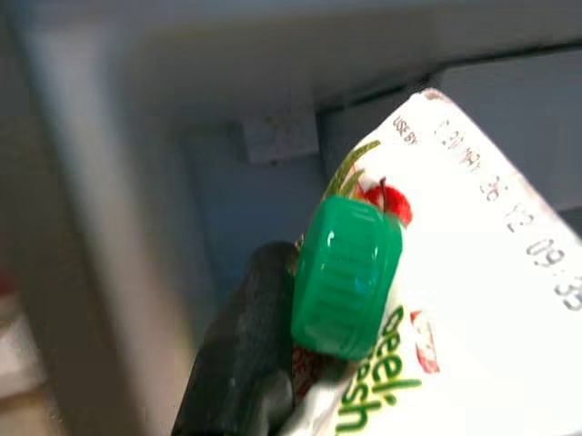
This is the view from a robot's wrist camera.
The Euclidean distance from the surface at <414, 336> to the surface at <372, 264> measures 14 millimeters.
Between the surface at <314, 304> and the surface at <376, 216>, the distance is 18 millimeters.
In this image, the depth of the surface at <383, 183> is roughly 70 millimeters.
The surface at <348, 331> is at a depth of 61 millimeters.
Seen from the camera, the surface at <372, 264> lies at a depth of 62 millimeters.
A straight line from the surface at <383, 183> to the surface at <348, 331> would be 28 millimeters long.
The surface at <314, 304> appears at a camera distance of 62 millimeters.
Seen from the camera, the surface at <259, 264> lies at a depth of 71 millimeters.
